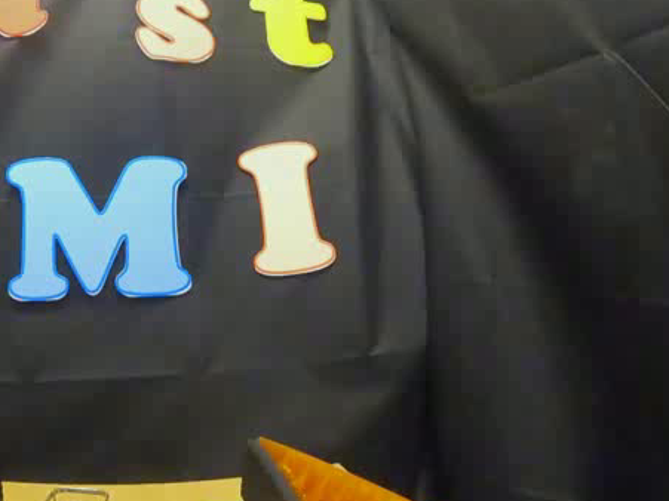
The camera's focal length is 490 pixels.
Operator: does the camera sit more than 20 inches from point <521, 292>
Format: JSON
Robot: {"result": true}
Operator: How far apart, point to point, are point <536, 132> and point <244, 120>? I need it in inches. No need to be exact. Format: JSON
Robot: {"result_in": 22}
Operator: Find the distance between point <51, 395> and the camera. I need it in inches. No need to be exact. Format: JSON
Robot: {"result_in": 26}
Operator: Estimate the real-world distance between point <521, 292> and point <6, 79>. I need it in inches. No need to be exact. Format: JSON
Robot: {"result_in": 40}
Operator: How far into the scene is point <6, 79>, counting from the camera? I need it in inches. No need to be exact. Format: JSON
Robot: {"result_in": 27}
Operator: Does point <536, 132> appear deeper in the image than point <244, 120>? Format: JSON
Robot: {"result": false}
